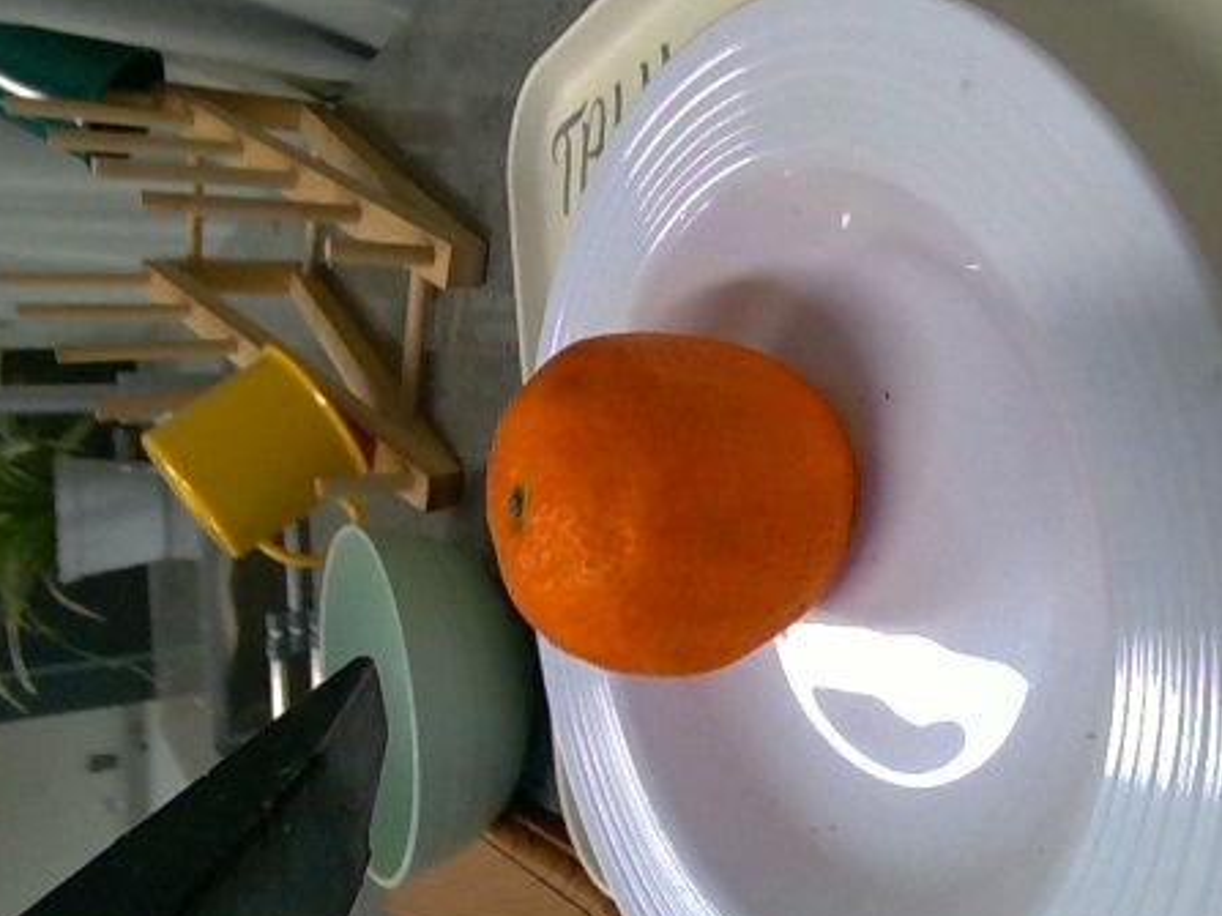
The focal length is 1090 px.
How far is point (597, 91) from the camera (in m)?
0.345
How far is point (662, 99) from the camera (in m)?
0.249
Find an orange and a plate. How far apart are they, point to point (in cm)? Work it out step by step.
Orange: pixel (668, 468), depth ~ 20.0 cm
Plate: pixel (958, 838), depth ~ 20.7 cm
Offset across the image ~ 9.0 cm
Depth offset = 20.7 - 20.0 = 0.7 cm
Distance = sqrt(offset across the image**2 + depth offset**2) = sqrt(9.0**2 + 0.7**2) = 9.0 cm
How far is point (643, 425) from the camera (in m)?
0.202
